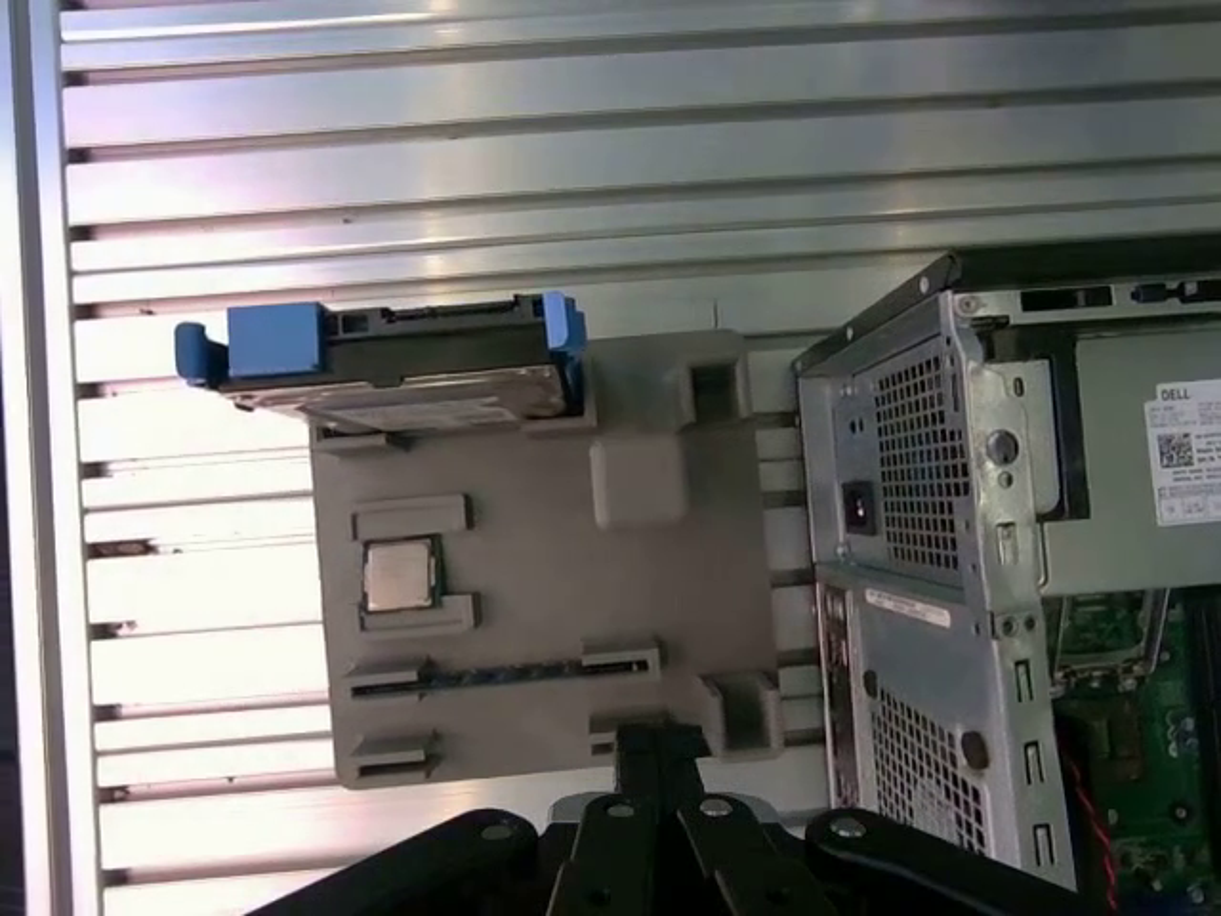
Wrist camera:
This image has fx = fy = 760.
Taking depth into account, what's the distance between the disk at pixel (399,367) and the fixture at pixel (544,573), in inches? They're about 6.6 inches apart.
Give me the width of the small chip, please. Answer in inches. It's about 1.3 inches across.
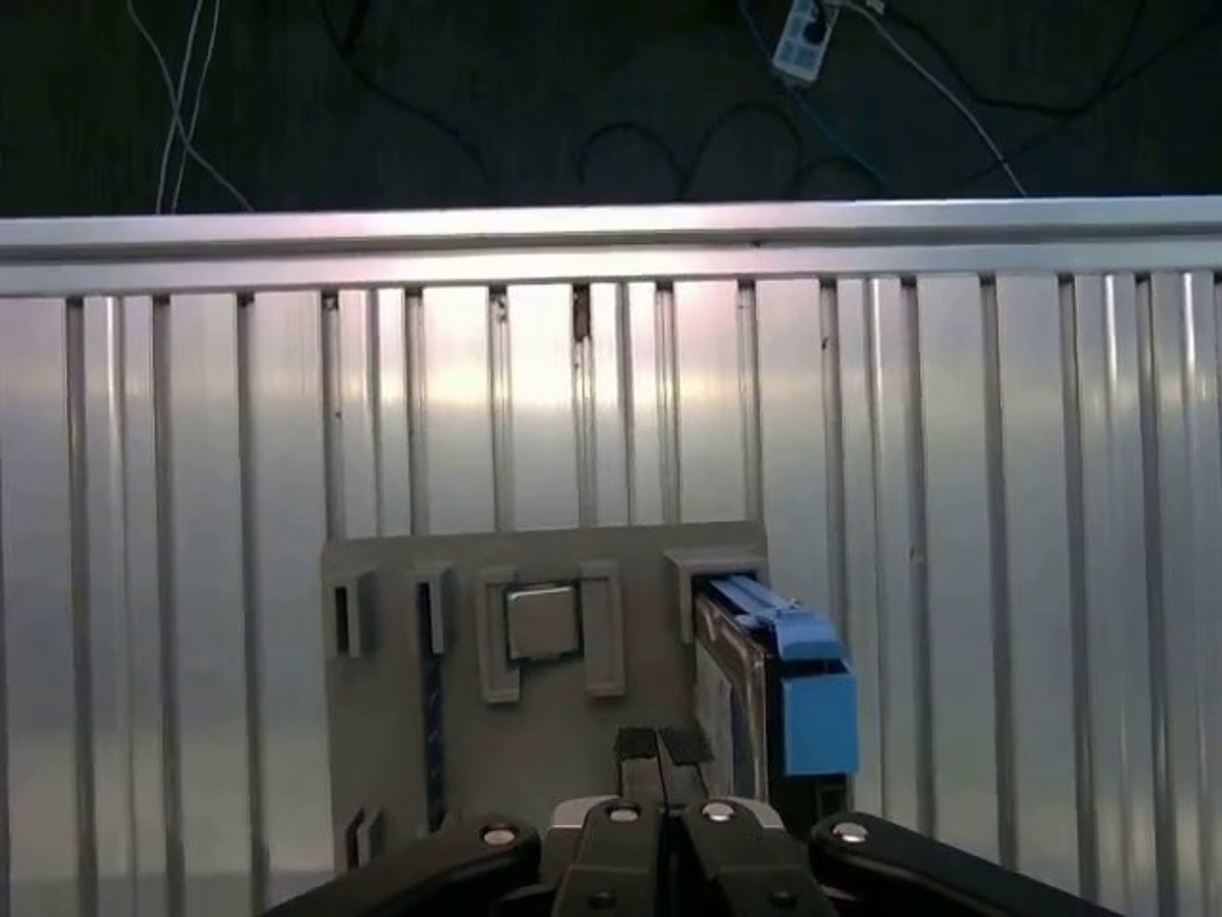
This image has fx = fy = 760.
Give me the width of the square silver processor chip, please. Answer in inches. It's about 1.3 inches across.
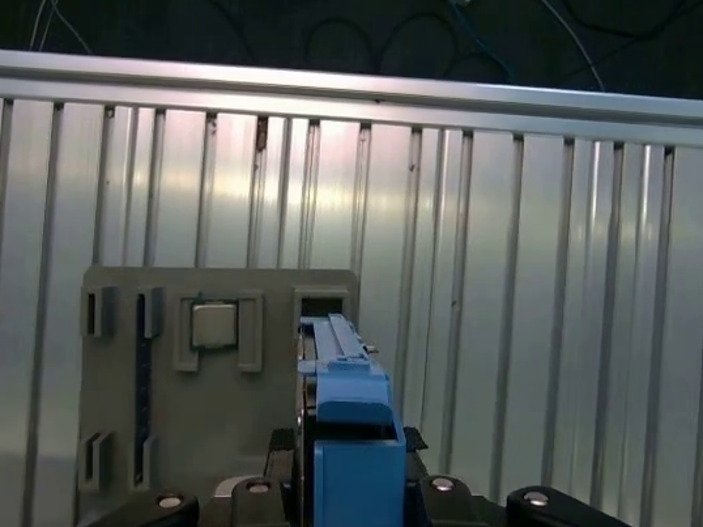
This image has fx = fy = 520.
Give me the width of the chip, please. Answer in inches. It's about 1.3 inches across.
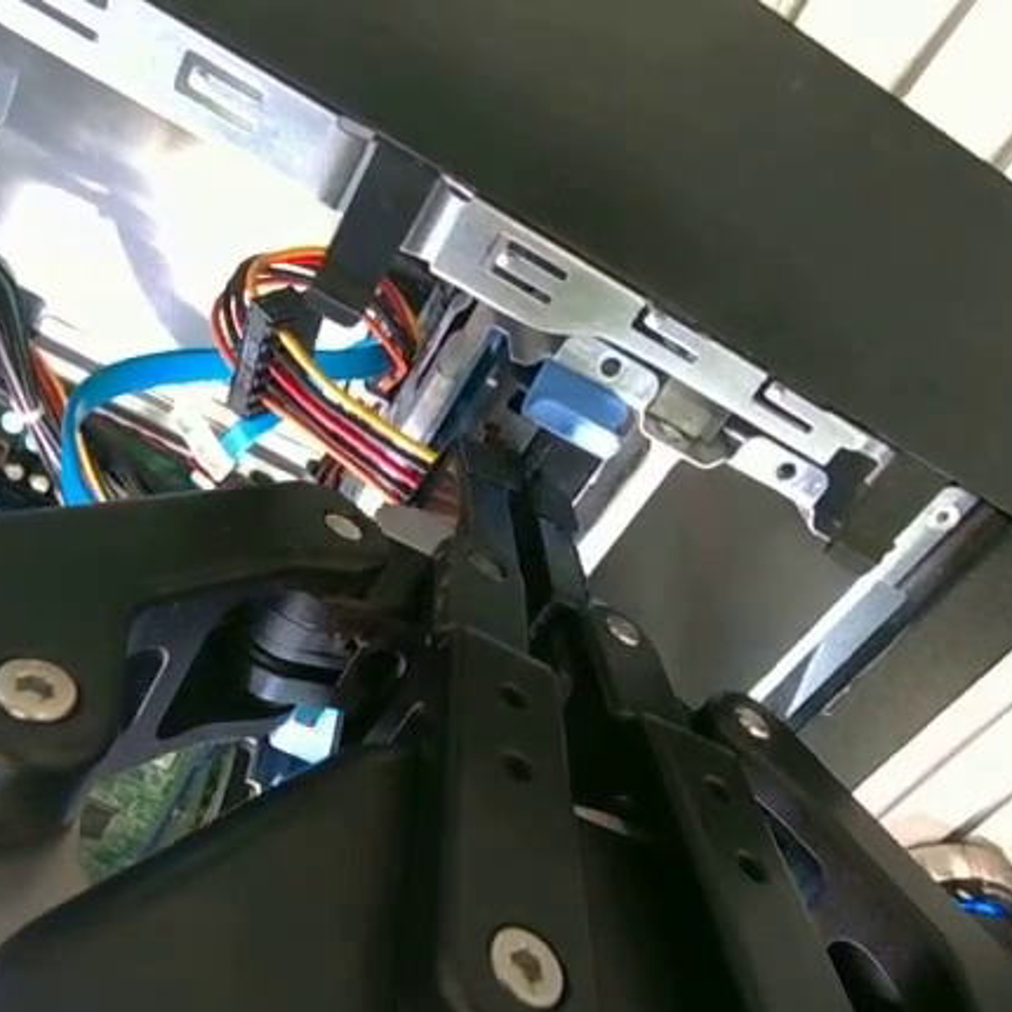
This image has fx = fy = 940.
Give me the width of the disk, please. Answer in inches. It's about 0.4 inches across.
